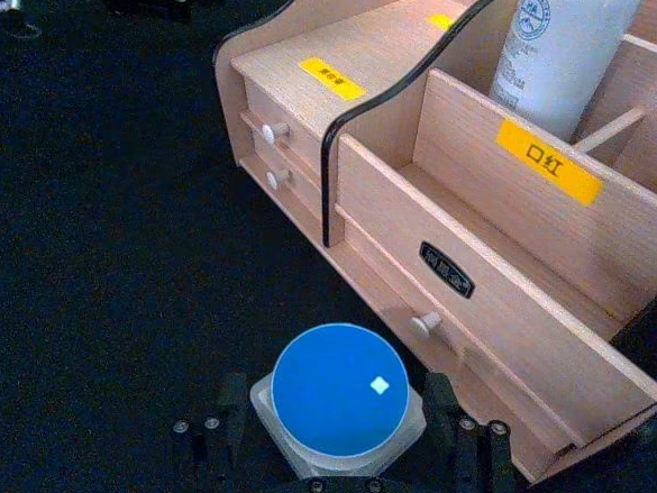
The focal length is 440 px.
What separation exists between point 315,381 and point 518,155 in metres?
0.134

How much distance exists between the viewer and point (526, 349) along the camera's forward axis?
172 millimetres

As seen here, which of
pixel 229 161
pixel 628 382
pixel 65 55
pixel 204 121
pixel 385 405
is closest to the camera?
pixel 628 382

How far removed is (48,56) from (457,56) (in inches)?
16.35

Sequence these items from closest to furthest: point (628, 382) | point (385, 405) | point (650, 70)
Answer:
point (628, 382), point (385, 405), point (650, 70)

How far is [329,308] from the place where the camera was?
10.07 inches

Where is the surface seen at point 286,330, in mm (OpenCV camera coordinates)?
(-23, 47, 247)

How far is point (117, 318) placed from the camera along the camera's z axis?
0.820 feet

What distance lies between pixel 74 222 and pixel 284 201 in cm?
14.3

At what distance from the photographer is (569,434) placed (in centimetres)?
17.1

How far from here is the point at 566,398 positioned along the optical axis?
16.5cm

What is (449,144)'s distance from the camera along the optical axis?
23.5 centimetres

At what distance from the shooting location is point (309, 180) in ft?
0.851

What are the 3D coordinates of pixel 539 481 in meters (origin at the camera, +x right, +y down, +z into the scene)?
(0.086, 0.096, 0.181)

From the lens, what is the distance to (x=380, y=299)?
25.4 cm

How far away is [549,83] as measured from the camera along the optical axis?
7.53 inches

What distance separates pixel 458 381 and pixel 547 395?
51 millimetres

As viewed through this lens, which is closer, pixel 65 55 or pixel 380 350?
pixel 380 350

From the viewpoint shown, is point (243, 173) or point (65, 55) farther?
point (65, 55)

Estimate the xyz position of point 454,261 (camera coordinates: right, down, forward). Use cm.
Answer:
(5.1, 0.6, 18.3)

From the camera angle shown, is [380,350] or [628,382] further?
[380,350]

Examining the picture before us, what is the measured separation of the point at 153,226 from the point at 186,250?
34 mm

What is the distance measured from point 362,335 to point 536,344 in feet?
0.216
